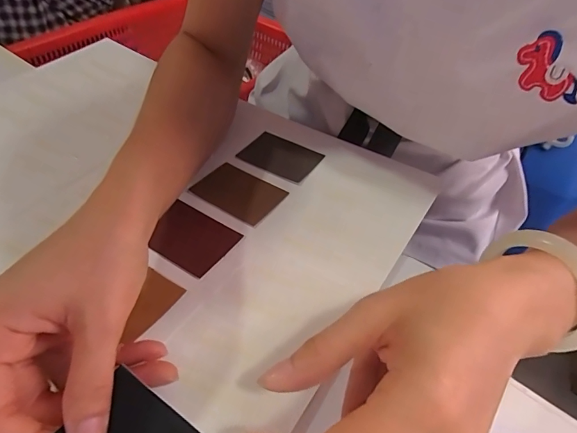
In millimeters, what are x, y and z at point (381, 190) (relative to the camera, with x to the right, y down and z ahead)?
(78, -22, 342)

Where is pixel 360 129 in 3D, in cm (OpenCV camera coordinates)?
(6.8, -8.2, 38.8)

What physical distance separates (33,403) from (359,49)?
287mm

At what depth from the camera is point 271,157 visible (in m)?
0.372

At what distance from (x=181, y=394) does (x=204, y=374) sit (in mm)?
16

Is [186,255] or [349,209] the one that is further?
[349,209]

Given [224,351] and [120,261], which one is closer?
[120,261]

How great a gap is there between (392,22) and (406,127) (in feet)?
0.328

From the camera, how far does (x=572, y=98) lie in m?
0.217

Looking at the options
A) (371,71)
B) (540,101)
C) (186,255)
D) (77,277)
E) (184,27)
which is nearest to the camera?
(77,277)

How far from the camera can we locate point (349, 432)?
5.58 inches

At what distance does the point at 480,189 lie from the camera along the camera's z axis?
0.403m

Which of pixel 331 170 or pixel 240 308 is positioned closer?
pixel 240 308

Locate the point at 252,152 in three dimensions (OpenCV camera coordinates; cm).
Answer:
(-3.3, -5.9, 37.7)

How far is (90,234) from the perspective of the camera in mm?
200

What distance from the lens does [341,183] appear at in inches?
13.86

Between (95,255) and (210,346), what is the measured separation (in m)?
0.087

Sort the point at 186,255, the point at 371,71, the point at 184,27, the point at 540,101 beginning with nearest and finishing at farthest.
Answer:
1. the point at 540,101
2. the point at 186,255
3. the point at 371,71
4. the point at 184,27

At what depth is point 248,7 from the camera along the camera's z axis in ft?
1.083

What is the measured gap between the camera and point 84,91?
1.424 ft

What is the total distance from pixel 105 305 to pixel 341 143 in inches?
10.42

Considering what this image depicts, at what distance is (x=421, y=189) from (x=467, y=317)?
0.186 metres

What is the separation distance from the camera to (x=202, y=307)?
25.8cm
